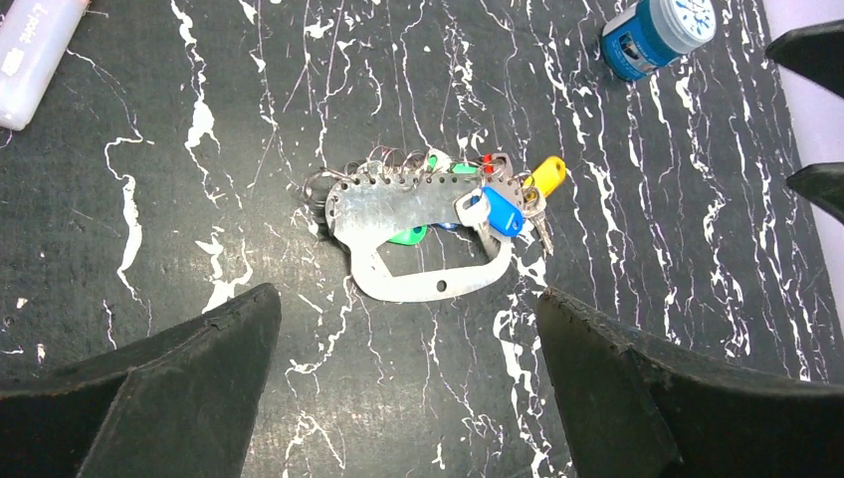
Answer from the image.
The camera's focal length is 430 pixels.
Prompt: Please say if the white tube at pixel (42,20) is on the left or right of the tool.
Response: Compared with the jaws, the white tube at pixel (42,20) is off to the left.

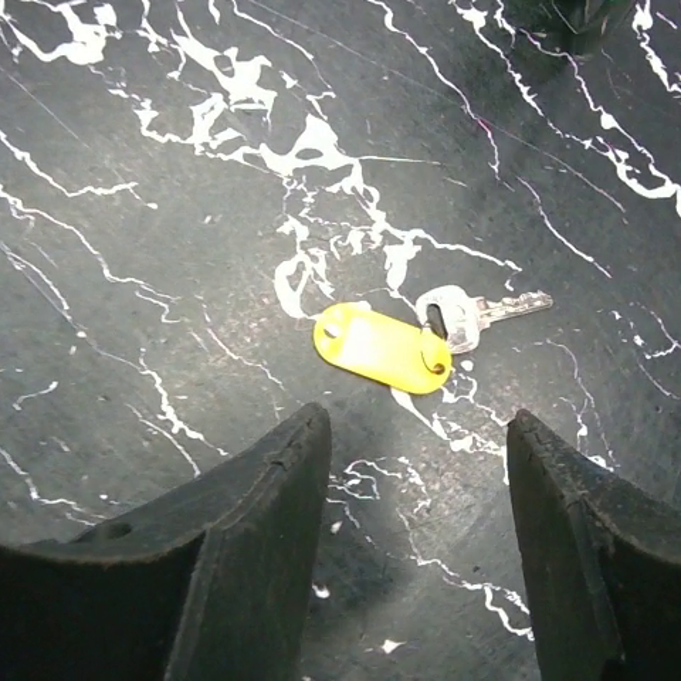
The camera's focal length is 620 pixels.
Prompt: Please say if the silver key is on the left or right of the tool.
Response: Compared with the jaws, the silver key is off to the right.

